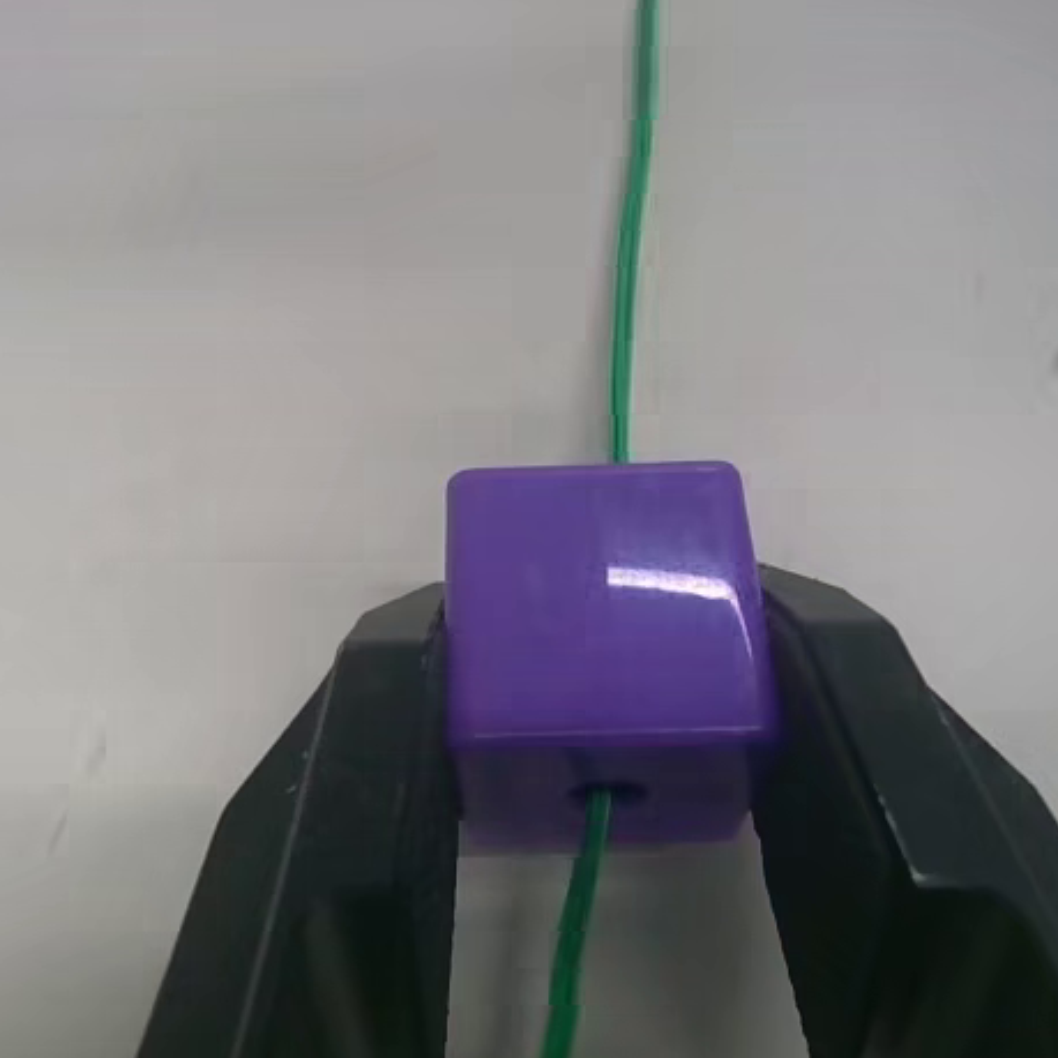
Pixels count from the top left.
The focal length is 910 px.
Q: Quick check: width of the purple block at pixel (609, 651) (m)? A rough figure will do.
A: 0.03 m, roughly.
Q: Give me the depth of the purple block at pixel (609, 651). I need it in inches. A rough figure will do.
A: 3 in from the camera.
